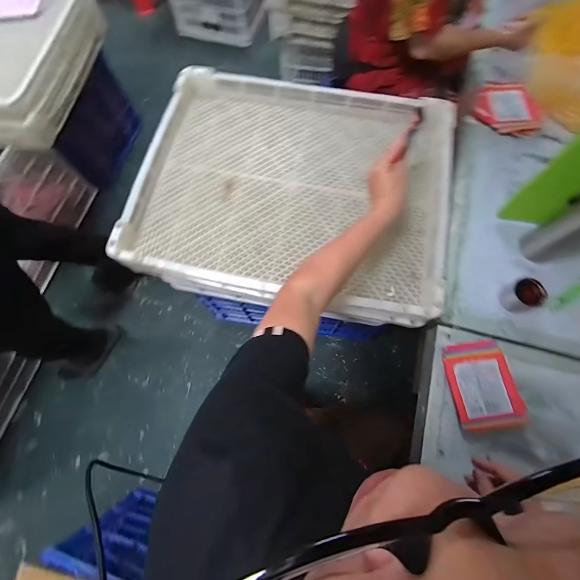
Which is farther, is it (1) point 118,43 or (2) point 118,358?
(1) point 118,43

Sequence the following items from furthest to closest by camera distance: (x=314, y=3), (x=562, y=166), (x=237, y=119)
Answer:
(x=314, y=3)
(x=237, y=119)
(x=562, y=166)

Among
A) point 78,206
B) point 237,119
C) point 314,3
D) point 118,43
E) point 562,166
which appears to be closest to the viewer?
point 562,166

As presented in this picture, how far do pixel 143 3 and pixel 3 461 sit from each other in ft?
8.315

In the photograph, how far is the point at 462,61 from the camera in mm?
745

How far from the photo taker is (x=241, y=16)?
1.559 metres

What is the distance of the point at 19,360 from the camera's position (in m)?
1.093

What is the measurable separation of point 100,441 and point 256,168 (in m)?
1.165

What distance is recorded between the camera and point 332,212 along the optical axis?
621 mm

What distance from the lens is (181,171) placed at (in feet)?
2.168

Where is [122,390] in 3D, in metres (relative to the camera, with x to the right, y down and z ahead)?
(-0.677, 0.404, 1.154)

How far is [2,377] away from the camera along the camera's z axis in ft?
3.445

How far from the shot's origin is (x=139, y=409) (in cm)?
113.7

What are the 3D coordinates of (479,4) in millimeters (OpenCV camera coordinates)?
(512, -770, 770)

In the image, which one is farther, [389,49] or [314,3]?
[314,3]

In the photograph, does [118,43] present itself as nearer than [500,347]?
No

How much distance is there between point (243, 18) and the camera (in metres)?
1.565

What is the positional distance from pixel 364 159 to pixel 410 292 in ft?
1.046

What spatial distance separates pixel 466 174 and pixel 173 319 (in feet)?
3.810

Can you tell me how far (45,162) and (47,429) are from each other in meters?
1.056

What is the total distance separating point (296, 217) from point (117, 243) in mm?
370

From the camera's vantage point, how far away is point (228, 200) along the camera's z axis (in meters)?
0.639

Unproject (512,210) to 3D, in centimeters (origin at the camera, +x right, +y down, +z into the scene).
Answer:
(49.3, -17.6, 63.4)
